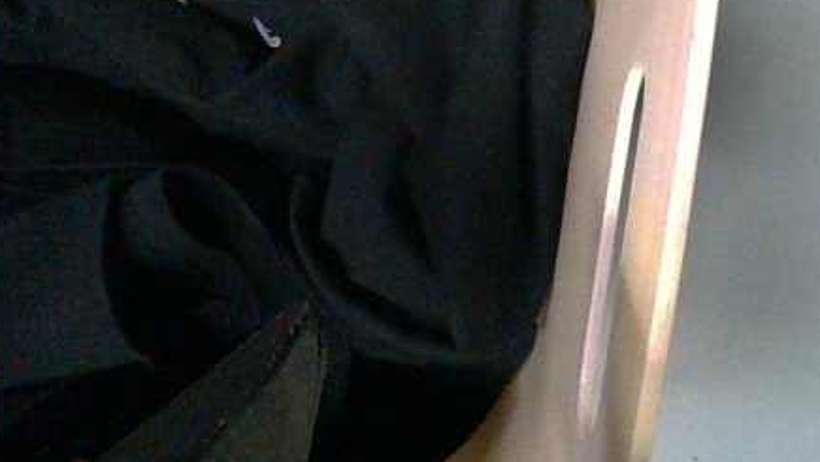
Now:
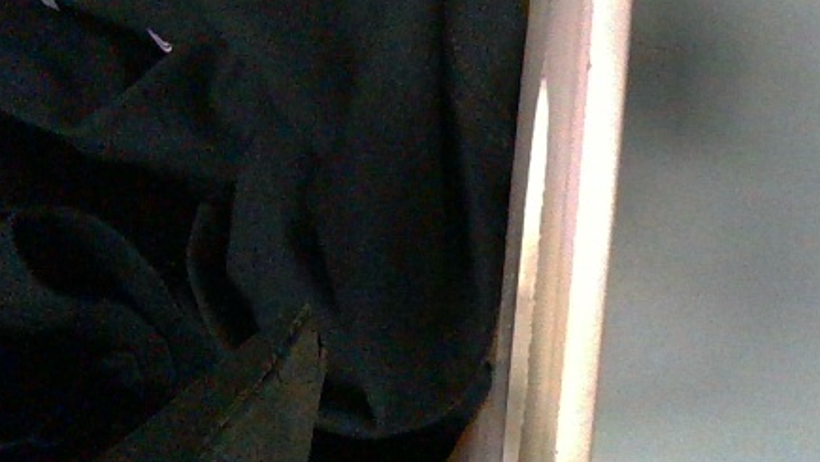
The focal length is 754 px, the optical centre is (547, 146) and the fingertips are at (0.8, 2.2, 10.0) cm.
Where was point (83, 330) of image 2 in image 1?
[196, 274]
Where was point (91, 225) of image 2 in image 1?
[215, 183]
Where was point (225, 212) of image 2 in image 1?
[321, 182]
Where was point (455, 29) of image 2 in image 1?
[534, 37]
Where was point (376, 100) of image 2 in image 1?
[468, 89]
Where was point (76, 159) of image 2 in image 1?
[197, 131]
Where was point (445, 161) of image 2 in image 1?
[520, 142]
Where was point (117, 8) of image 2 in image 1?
[240, 7]
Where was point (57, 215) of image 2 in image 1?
[192, 171]
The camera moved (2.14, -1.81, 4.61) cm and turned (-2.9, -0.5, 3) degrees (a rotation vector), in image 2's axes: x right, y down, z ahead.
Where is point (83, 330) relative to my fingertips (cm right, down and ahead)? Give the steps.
Same point in image 1: (196, 274)
Lens distortion: small
With the camera's turn undone = (196, 274) rotated by (2.9, 0.5, -3) degrees = (213, 252)
Disparity in x = 213 − 83 = 130 px
Pixels from centre = 213 − 547 = -334 px
Depth = (focal length × move right − pixels from centre × move ahead) ÷ disparity = (754 × 2.14 − (-334) × 4.61) ÷ 130 = (1613.56 − (-1539.74)) ÷ 130 = 3153.3 ÷ 130 = 24.3 cm
Right of the camera ≈ -15.2 cm
Down from the camera ≈ 6.0 cm
Offset = (right, down, depth) − fingertips = (-15.2, 6.0, 24.3) − (0.8, 2.2, 10.0) = (-16.0, 3.8, 14.3) cm
Is that point where the fingertips would close? no
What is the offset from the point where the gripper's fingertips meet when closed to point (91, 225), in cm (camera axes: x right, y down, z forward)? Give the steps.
Same point in image 1: (215, 183)
Lens distortion: small
With the camera's turn undone = (215, 183) rotated by (2.9, 0.5, -3) degrees = (225, 162)
Disparity in x = 225 − 91 = 134 px
Pixels from centre = 225 − 547 = -322 px
Depth = (focal length × move right − pixels from centre × move ahead) ÷ disparity = (754 × 2.14 − (-322) × 4.61) ÷ 134 = (1613.56 − (-1484.42)) ÷ 134 = 3097.98 ÷ 134 = 23.1 cm
Right of the camera = (x − centre x) × depth ÷ focal length = (91 − 547) × 23.1 ÷ 754 = -14.0 cm
Down from the camera = (y − centre y) × depth ÷ focal length = (225 − 146) × 23.1 ÷ 754 = 2.4 cm
Offset = (right, down, depth) − fingertips = (-14.0, 2.4, 23.1) − (0.8, 2.2, 10.0) = (-14.8, 0.2, 13.1) cm
Is that point where the fingertips would close? no
